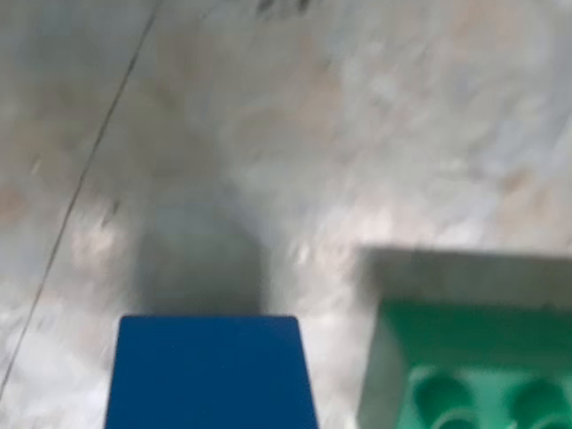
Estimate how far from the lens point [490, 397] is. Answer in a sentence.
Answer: The range from the camera to point [490, 397] is 113 millimeters.
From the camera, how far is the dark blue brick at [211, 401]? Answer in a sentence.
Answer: The dark blue brick at [211, 401] lies at roughly 95 millimeters from the camera.
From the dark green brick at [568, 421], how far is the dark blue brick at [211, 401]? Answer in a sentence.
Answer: The dark green brick at [568, 421] and the dark blue brick at [211, 401] sit about 60 millimeters from each other.
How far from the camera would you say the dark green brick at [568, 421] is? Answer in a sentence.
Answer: The depth of the dark green brick at [568, 421] is 111 millimeters.
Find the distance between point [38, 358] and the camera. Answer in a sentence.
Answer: The scene depth at point [38, 358] is 122 millimeters.
